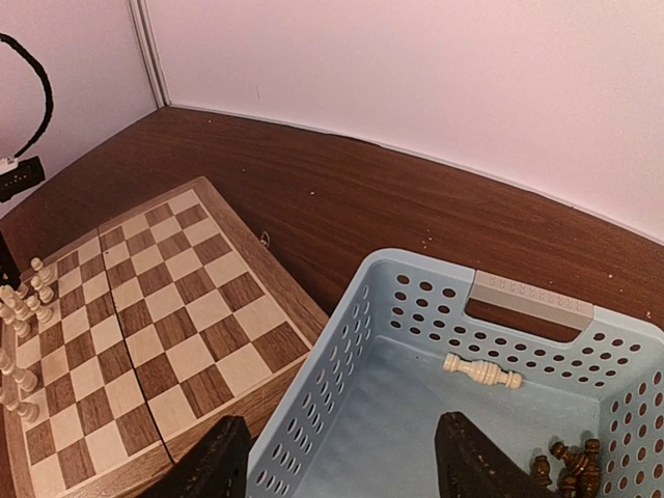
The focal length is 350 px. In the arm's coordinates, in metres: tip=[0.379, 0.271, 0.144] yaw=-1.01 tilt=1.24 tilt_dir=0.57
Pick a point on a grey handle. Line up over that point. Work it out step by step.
Grey handle: pixel (529, 296)
Spot straight below the gripper: (354, 490)
Error right in the picture ~ 0.107 m
Error up in the picture ~ 0.083 m
Picture right, in the arm's axes = (cos(yaw), sin(yaw)) = (cos(-1.01), sin(-1.01)) = (0.532, -0.847)
Picture up, in the arm's axes = (-sin(yaw), cos(yaw)) = (0.847, 0.532)
Move = error right * picture right + error up * picture up = 0.107 * (0.532, -0.847) + 0.083 * (0.847, 0.532) = (0.127, -0.046) m
Goal = tip + move = (0.379, 0.271) + (0.127, -0.046) = (0.506, 0.225) m
Distance to move = sqrt(0.127**2 + (-0.046)**2) = 0.135 m
Lined up already (within 0.02 m)? 0.135 >= 0.02, so no
